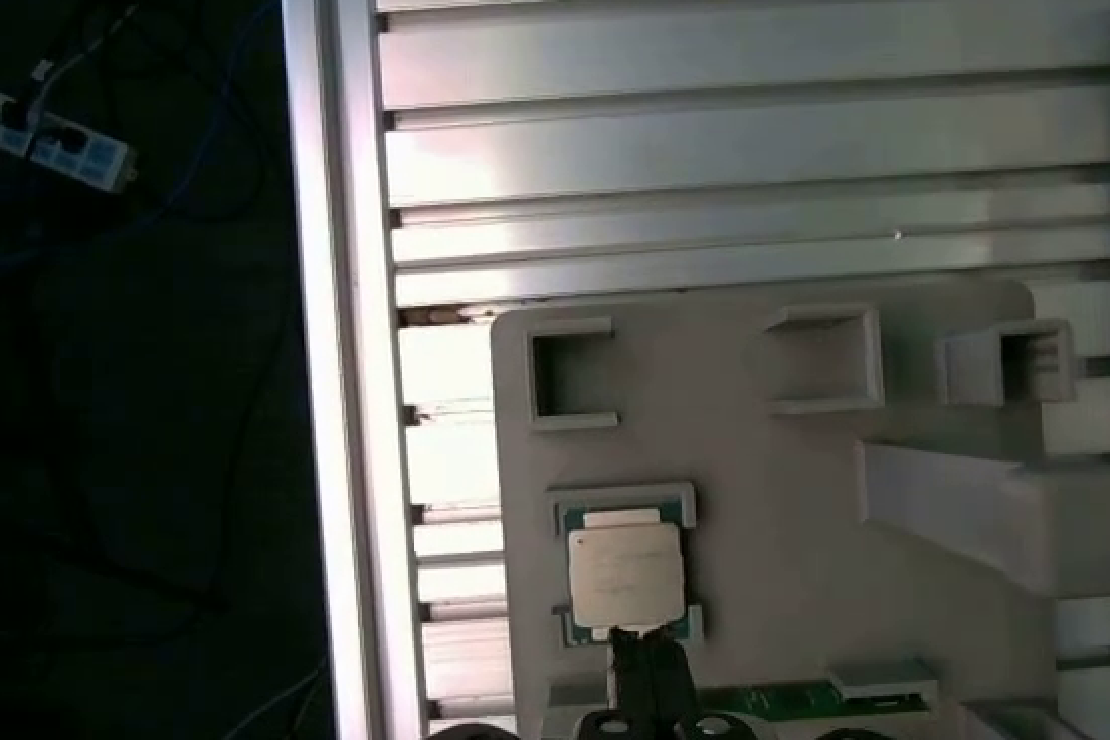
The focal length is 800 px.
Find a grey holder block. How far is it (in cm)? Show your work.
Pixel: (1016, 360)
Edges: (938, 368), (1074, 358)
Span in the image = √((1074 − 938)² + (368 − 358)²) = 136 px
True span ≈ 4.8 cm
Depth = focal length × true span / span in the image = 800 × 4.8 / 136 = 28.2 cm
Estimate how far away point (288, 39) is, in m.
0.32
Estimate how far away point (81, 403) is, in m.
1.13
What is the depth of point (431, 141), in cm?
31.9
